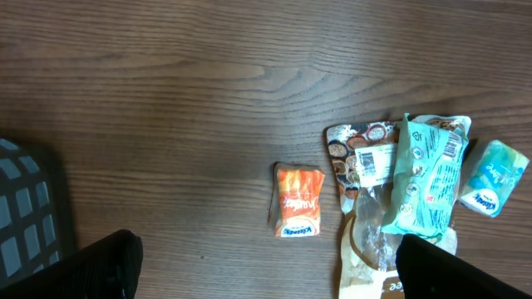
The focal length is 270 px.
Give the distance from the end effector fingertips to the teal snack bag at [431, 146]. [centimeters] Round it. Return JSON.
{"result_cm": 23}
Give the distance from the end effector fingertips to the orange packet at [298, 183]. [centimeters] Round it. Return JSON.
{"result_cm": 18}
